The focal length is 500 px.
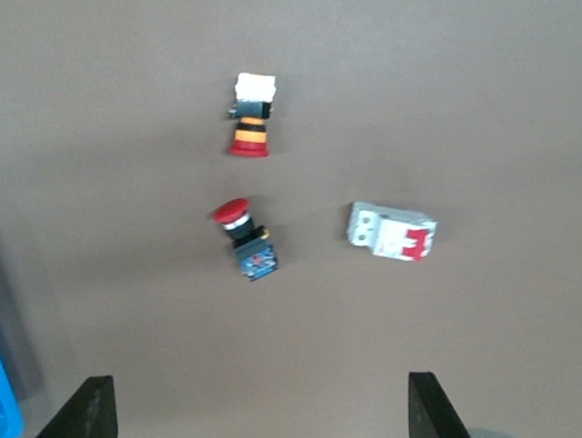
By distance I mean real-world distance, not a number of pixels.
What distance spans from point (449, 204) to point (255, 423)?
0.332 m

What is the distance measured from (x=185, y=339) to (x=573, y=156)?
0.461 meters

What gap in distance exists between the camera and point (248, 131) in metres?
0.463

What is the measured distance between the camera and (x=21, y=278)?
514mm

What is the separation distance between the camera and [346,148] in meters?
0.500

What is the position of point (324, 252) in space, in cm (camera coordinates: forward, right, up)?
(53.0, 3.6, -3.5)

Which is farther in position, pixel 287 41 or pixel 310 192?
pixel 310 192

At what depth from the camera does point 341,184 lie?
0.510 meters

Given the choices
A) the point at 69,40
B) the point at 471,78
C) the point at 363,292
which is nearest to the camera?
the point at 69,40

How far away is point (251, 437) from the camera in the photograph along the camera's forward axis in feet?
1.929

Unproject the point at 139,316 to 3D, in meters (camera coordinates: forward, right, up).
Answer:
(0.535, -0.162, -0.104)

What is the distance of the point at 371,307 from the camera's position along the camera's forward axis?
552mm

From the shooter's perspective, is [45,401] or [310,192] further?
[45,401]

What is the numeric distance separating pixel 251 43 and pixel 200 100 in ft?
0.242

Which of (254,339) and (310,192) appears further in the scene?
(254,339)

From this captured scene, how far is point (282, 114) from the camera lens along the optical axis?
487mm

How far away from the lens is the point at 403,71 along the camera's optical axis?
0.483 meters

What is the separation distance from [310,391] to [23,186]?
0.377m

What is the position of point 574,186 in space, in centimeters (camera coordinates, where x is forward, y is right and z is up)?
(52.8, 30.6, 3.5)

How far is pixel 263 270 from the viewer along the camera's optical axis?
0.501 metres

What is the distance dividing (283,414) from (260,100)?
14.12 inches

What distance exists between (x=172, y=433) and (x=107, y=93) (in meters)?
0.384

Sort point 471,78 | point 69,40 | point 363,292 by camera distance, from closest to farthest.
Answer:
1. point 69,40
2. point 471,78
3. point 363,292
